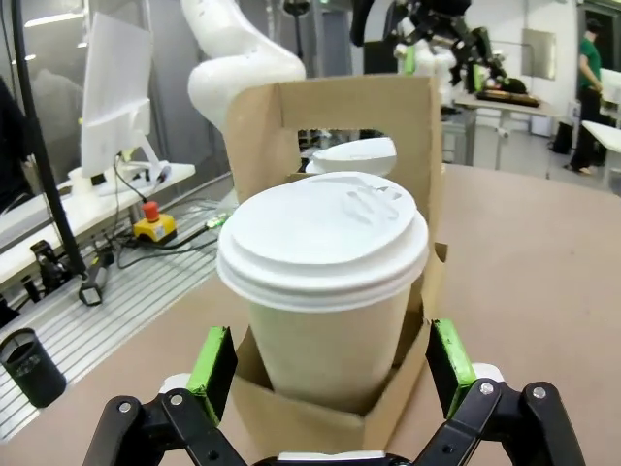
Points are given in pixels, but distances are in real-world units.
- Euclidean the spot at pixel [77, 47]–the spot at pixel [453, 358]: 3153 mm
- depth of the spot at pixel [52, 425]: 226 mm
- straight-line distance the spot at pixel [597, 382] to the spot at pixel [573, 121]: 5142 mm
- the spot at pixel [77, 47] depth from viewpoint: 2062 mm
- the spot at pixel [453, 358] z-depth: 106 mm
